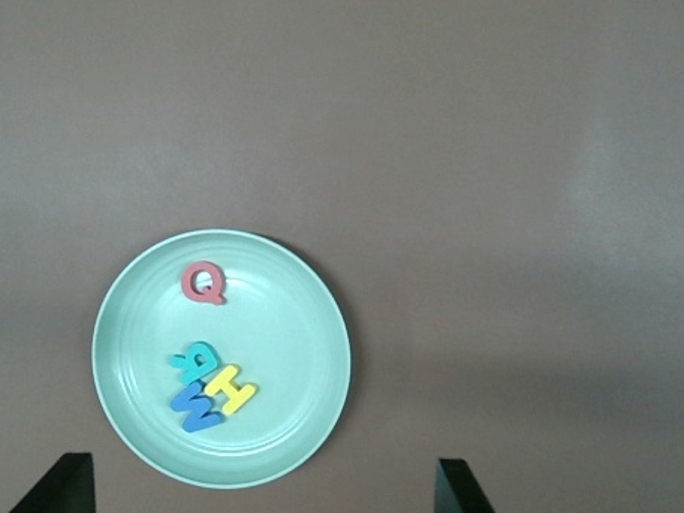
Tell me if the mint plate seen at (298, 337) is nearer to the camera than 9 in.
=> no
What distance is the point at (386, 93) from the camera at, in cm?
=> It's roughly 44.6 cm from the lens.
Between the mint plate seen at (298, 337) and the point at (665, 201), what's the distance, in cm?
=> Just about 29.2 cm.
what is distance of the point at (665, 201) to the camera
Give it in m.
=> Somewhere near 0.445 m.
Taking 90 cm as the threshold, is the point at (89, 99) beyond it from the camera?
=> no
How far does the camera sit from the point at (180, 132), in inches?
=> Approximately 17.7 in.
